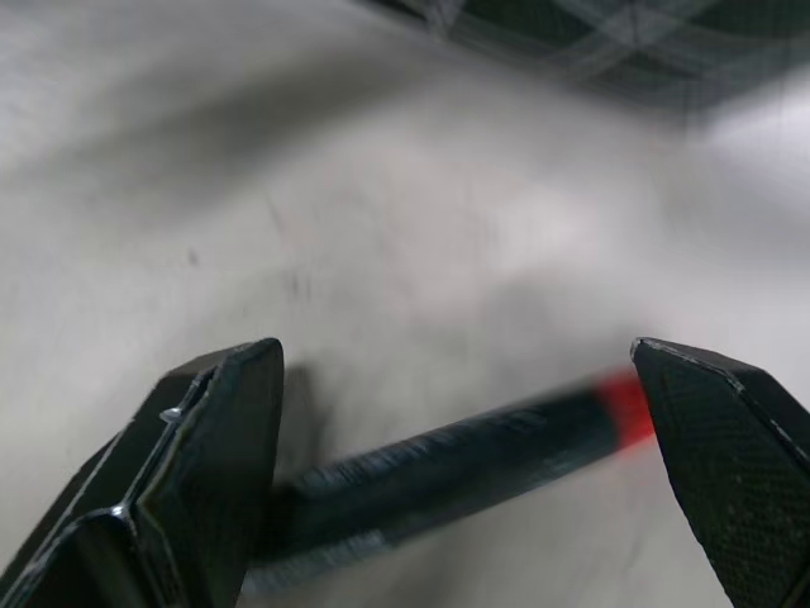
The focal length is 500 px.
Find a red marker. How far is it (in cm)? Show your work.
Position in the image: (443, 476)
Endpoints: (423, 434), (454, 519)
Size in pixels = √((454 - 423)² + (519 - 434)²) = 90 px
Physical size ≈ 1.7 cm
Distance = focal length · physical size / size in pixels = 500 · 1.7 / 90 = 9.4 cm
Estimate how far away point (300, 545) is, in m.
0.085
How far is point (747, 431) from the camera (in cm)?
6.6
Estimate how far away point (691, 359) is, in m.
0.080
